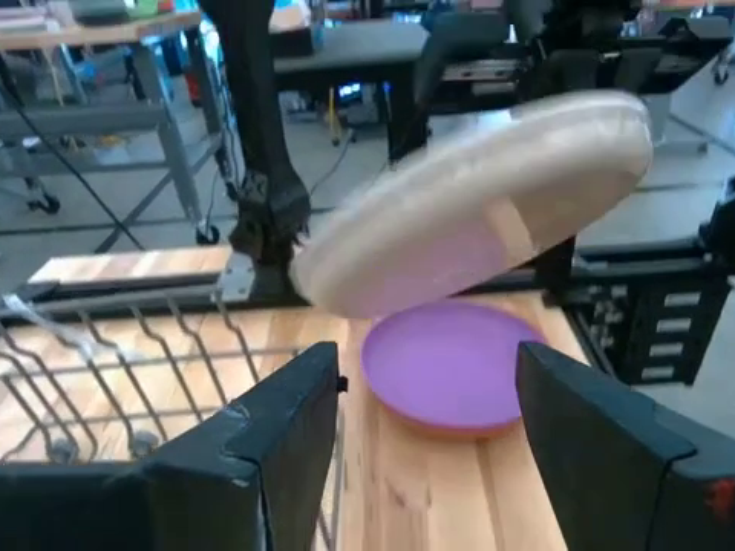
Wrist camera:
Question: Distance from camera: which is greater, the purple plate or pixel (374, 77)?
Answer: pixel (374, 77)

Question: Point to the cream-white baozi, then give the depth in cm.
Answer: I can't tell, because I don't see any cream-white baozi.

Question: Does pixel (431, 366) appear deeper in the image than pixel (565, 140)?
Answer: yes

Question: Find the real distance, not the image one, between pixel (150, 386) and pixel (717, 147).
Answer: 356.5 centimetres

